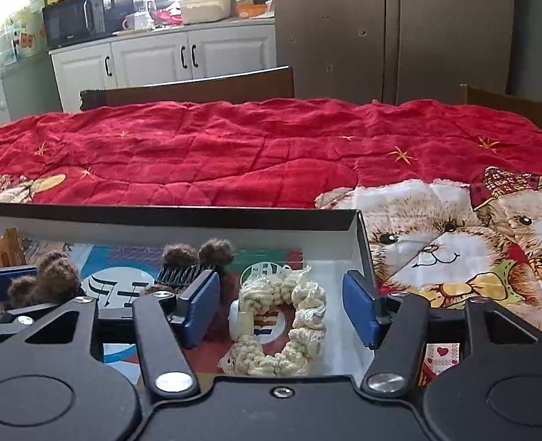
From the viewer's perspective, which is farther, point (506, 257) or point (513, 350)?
point (506, 257)

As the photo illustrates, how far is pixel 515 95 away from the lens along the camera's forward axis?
3.723 ft

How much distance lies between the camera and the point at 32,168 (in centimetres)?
39.4

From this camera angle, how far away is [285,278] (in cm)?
19.9

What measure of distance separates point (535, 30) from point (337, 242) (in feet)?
4.344

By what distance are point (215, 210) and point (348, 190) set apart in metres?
0.131

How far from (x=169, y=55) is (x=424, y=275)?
1.725 metres

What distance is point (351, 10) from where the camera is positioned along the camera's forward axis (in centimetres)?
107.8

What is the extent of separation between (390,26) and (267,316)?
1.220 m

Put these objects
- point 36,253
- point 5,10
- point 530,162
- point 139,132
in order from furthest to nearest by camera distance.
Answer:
point 5,10 → point 139,132 → point 530,162 → point 36,253

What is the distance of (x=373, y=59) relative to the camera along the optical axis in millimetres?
1165

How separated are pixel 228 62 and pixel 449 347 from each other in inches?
65.34

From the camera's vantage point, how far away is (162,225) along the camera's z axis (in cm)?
24.4

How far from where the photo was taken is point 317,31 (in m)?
1.141

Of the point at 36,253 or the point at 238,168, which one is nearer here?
the point at 36,253

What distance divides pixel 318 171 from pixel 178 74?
5.103 ft

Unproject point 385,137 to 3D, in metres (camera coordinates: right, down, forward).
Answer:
(0.130, -0.094, 0.389)

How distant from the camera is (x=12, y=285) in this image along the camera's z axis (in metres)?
0.153

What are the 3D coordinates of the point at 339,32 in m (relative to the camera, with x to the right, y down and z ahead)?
(0.239, -0.656, 1.130)

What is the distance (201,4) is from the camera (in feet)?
5.012

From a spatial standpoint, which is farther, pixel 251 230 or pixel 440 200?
pixel 440 200

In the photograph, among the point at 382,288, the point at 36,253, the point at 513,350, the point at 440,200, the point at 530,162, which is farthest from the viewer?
the point at 530,162

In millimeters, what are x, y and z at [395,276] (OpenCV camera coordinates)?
(80, 38, 224)
